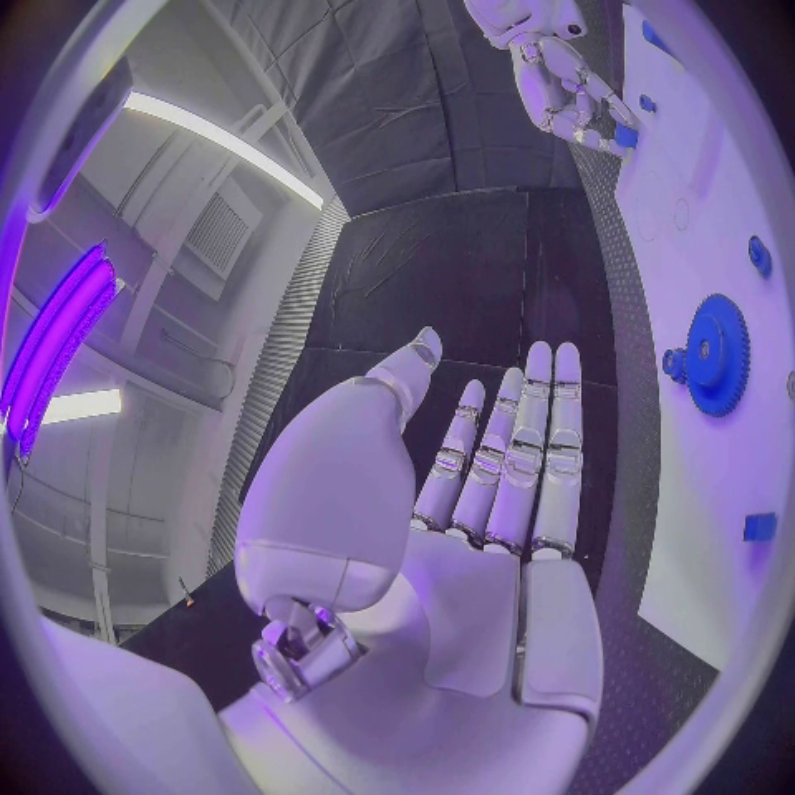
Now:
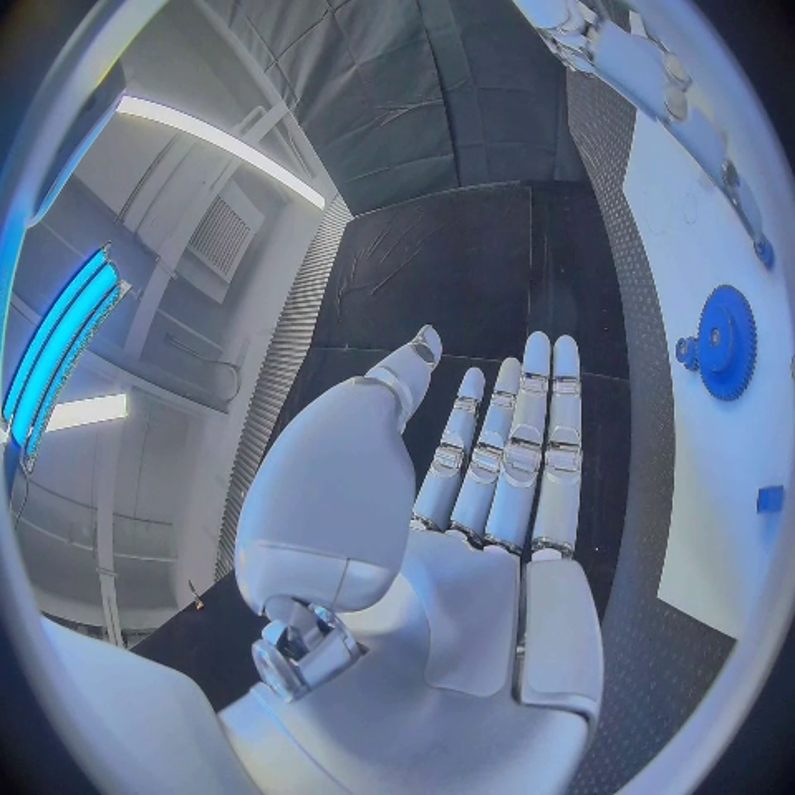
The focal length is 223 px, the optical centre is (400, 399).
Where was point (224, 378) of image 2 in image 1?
[218, 375]
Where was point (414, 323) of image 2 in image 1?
[410, 326]
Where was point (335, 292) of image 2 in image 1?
[330, 293]
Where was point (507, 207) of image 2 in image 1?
[503, 213]
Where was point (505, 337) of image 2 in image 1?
[502, 341]
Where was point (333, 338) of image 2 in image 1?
[327, 339]
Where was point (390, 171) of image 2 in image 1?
[387, 173]
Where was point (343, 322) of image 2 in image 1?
[337, 323]
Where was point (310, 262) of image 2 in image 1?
[307, 262]
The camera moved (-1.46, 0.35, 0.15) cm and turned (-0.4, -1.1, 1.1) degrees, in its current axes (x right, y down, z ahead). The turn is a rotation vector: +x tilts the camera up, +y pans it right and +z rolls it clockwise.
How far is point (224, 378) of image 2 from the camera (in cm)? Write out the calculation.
Match in image 1: (218, 375)
Lens distortion: too large to triangulate
Depth ≈ 138.6 cm
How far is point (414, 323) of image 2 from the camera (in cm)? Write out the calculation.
Match in image 1: (410, 326)
Lens distortion: too large to triangulate
Depth ≈ 82.0 cm
